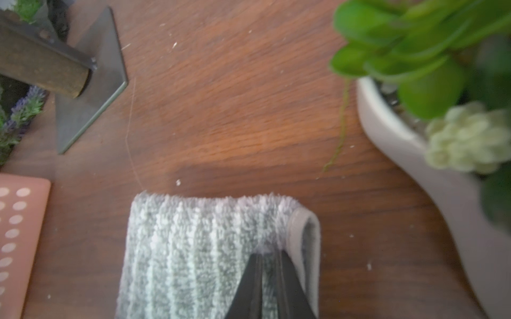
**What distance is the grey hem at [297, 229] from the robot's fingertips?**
0.026 m

